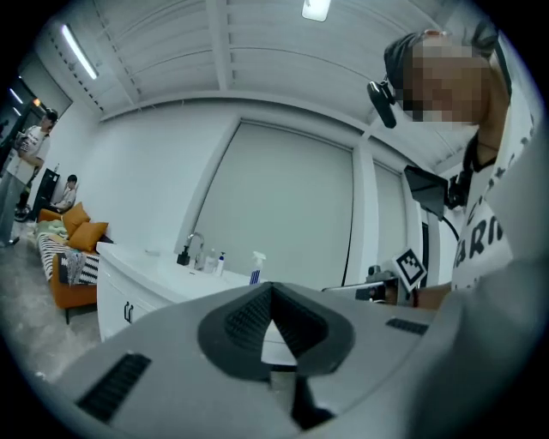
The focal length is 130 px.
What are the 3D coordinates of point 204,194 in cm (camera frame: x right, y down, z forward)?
(-67.7, -25.0, 118.8)

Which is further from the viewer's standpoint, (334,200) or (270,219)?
(334,200)

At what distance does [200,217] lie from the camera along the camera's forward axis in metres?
1.148

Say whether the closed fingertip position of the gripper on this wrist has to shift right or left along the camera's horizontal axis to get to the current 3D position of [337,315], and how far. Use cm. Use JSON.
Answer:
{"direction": "right", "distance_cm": 2.6}

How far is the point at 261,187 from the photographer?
4.221ft

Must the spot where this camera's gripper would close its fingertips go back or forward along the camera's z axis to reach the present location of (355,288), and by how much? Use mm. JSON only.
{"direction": "forward", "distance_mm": 65}

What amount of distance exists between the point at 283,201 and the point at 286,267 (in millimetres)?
625

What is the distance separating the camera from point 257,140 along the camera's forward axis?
1433 mm

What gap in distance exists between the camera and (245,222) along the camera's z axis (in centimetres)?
118.9

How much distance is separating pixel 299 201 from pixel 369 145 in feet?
4.464

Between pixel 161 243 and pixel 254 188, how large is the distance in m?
0.985

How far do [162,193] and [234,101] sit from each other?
1.499 metres

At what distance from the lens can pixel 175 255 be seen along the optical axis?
86.7 cm

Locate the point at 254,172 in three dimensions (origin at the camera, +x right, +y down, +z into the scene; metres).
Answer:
(-0.197, -0.493, 1.318)

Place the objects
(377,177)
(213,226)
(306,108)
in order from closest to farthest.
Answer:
1. (213,226)
2. (306,108)
3. (377,177)

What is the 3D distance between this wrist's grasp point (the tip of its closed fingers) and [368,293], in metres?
0.165

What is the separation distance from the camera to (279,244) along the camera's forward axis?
1.177 meters

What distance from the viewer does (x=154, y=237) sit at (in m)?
0.886

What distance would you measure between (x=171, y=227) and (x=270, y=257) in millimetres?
894

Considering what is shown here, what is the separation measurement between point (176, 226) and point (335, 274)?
1533 millimetres

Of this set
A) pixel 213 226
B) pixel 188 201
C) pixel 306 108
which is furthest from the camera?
pixel 306 108

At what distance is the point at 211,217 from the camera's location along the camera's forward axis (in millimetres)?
1162

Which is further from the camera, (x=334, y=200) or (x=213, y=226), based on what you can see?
(x=334, y=200)

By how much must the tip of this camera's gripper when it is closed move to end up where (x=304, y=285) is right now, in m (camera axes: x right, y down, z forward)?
(0.282, 0.562, 1.008)

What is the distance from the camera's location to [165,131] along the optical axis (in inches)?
46.07

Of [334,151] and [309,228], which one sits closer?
[309,228]

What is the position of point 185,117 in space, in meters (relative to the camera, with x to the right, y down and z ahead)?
(-1.147, -1.350, 1.247)
